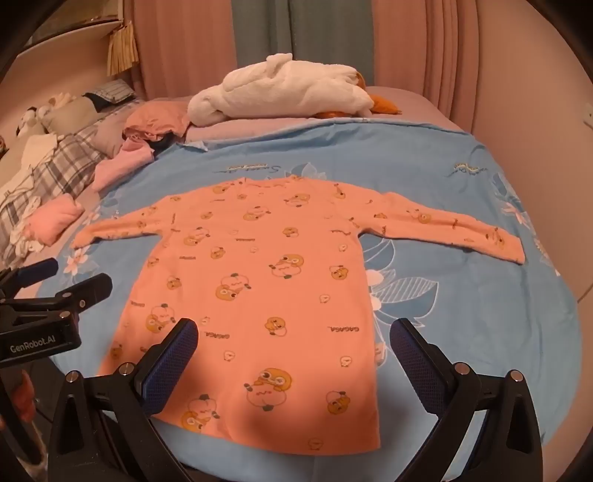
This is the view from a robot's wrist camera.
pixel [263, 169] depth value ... 51.8 cm
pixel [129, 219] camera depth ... 42.6 cm
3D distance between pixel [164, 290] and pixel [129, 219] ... 27.3 cm
